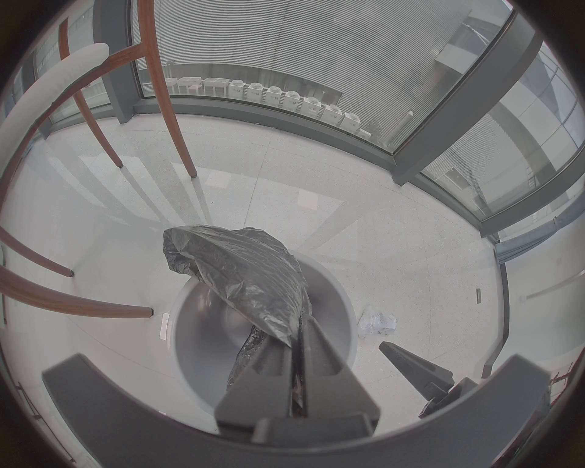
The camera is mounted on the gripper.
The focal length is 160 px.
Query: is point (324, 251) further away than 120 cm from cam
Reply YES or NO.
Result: NO.
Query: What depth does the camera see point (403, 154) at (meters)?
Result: 0.658 m.
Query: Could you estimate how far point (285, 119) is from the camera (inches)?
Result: 23.7 in.
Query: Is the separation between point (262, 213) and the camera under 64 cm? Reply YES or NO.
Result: YES.
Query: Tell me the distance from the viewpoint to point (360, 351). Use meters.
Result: 0.383 m.
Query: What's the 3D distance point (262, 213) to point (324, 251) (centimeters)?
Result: 22.0 cm.
